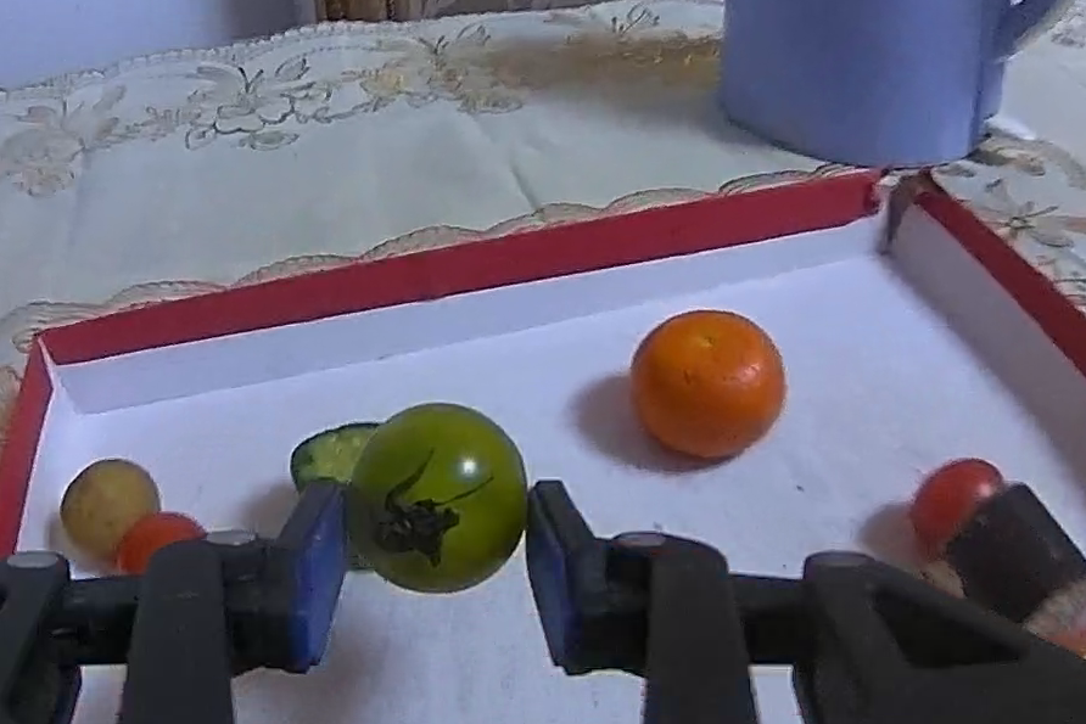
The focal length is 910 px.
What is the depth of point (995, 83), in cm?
37.8
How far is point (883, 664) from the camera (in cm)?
7.1
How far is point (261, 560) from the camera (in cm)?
10.4
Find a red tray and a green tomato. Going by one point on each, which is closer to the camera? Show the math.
Red tray: pixel (1062, 327), depth ≈ 23.9 cm
Green tomato: pixel (438, 498), depth ≈ 13.9 cm
Depths: 13.9 < 23.9
Answer: green tomato
